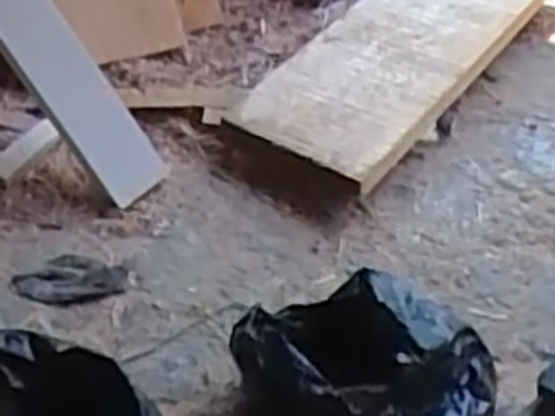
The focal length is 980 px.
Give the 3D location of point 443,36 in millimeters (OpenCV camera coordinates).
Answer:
(179, -185, 1047)

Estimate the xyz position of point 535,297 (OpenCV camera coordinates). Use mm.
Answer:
(221, 77, 845)

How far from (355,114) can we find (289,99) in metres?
0.073

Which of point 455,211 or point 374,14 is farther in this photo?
point 374,14

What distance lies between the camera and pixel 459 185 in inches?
37.89

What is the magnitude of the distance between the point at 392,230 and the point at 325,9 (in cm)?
35.4

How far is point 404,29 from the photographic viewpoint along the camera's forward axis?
1064 millimetres

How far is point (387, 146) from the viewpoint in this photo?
909 mm

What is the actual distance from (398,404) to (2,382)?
26.8cm

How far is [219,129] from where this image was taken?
0.972m

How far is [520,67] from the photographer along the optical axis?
3.642 ft

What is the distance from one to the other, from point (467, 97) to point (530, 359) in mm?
356

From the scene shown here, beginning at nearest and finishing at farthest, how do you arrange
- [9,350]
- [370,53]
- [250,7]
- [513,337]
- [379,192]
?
[9,350] < [513,337] < [379,192] < [370,53] < [250,7]

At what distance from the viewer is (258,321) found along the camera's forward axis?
0.713 meters

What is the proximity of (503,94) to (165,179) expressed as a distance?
0.392 m

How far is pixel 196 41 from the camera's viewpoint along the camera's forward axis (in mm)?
1112

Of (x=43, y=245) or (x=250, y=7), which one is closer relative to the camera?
(x=43, y=245)

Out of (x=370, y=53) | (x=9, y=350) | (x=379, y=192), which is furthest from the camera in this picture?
(x=370, y=53)

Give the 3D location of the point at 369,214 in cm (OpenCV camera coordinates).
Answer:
(8.5, 0.6, 91.0)

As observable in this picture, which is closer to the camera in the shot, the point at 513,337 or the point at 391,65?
the point at 513,337

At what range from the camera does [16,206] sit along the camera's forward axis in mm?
899

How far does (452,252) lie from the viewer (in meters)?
0.889

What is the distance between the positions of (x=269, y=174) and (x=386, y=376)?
31.1 centimetres
